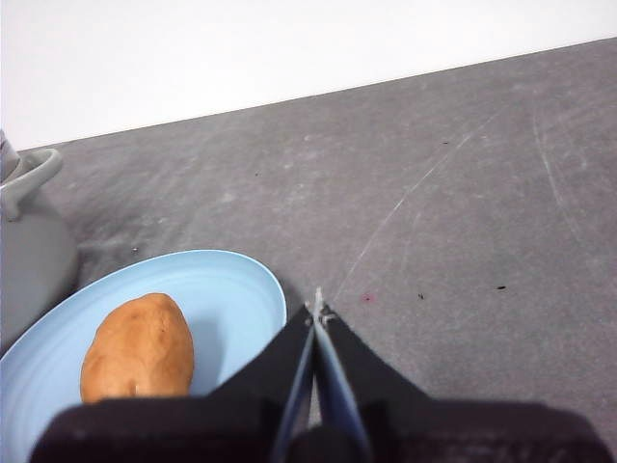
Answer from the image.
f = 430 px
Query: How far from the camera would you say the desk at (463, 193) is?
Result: I'd say 0.398 meters.
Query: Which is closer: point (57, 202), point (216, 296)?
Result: Point (216, 296), by the look of it.
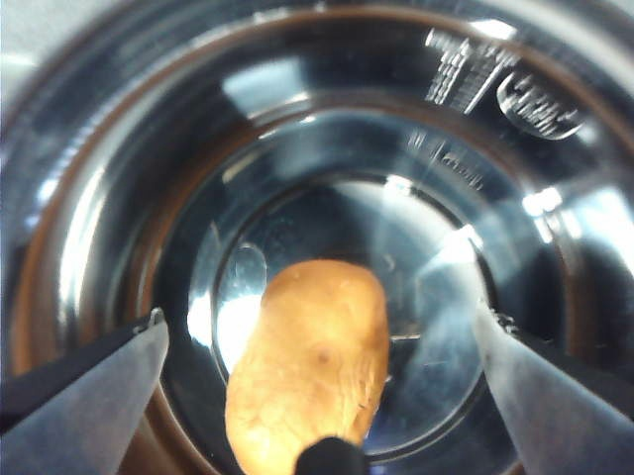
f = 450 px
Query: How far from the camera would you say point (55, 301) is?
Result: I'd say 0.154 meters.
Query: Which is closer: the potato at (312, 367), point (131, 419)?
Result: Point (131, 419), by the look of it.
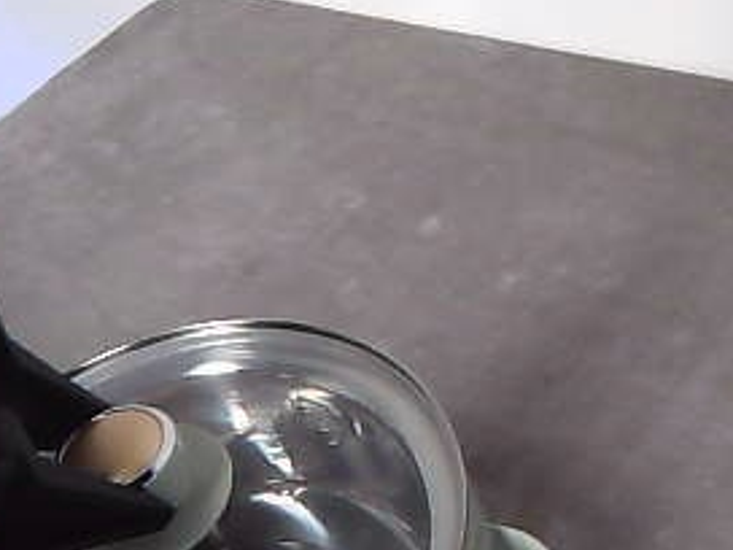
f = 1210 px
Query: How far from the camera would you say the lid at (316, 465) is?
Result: I'd say 0.554 meters.
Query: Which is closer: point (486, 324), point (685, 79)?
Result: Point (486, 324), by the look of it.
